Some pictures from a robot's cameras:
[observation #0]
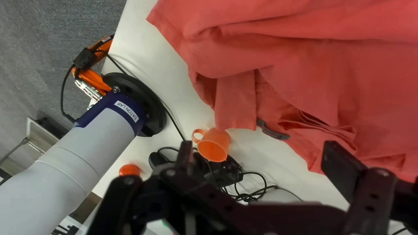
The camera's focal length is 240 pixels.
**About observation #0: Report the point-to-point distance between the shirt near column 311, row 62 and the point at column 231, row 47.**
9.7 centimeters

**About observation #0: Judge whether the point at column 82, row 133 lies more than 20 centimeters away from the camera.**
Yes

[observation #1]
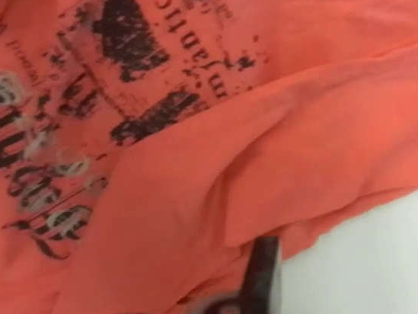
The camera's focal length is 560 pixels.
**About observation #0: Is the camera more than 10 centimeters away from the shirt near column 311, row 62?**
Yes

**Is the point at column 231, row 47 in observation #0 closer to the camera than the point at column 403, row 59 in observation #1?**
Yes

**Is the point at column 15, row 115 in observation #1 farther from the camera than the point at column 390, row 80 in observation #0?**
Yes

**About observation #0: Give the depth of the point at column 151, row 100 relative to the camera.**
44.2 centimeters

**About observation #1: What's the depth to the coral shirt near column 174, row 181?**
38.4 centimeters

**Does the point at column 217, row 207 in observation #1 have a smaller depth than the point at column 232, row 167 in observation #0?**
Yes

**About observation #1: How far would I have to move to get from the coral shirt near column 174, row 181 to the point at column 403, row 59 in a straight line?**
16.9 centimeters

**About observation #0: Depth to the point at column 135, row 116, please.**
44.7 centimeters

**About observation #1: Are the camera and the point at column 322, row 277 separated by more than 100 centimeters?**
No

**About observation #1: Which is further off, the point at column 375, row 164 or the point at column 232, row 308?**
The point at column 375, row 164

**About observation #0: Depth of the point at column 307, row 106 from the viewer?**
30.2 centimeters

